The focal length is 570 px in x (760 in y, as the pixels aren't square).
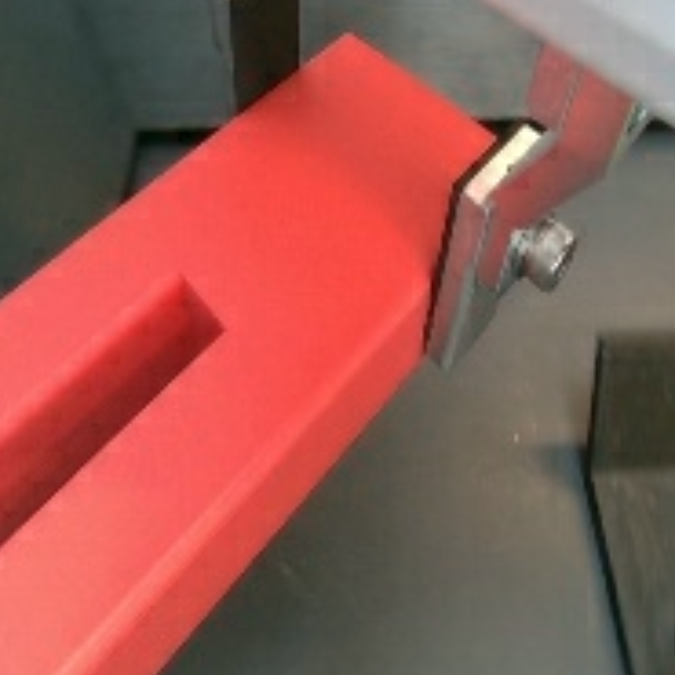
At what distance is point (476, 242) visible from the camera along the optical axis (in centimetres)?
11.9

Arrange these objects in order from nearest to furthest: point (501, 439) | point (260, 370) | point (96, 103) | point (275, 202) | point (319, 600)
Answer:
point (260, 370)
point (275, 202)
point (319, 600)
point (501, 439)
point (96, 103)

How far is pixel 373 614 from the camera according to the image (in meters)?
0.21

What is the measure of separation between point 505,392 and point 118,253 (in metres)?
0.17

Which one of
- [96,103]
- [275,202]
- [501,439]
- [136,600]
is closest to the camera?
[136,600]

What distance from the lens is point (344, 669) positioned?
0.20 meters

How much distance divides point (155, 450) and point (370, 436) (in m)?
0.14

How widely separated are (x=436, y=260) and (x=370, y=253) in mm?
15

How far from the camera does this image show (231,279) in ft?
0.43

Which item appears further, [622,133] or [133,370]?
[133,370]

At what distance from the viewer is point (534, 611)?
0.21 meters

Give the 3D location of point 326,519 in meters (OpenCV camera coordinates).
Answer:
(-0.004, 0.053, 0.221)

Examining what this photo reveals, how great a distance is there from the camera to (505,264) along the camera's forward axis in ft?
0.39

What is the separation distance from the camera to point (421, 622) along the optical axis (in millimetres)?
206

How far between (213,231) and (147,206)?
18mm

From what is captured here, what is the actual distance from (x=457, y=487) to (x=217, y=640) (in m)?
0.10

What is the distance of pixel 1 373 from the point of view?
0.381ft

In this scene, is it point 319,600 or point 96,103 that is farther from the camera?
point 96,103

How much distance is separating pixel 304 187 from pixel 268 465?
58 millimetres

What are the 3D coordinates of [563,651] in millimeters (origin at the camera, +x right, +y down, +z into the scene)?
(79, 82, 202)

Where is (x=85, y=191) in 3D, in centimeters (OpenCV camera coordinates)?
(-11.8, -5.1, 26.3)

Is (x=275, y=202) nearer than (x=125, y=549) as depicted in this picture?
No

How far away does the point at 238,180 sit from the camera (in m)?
0.14
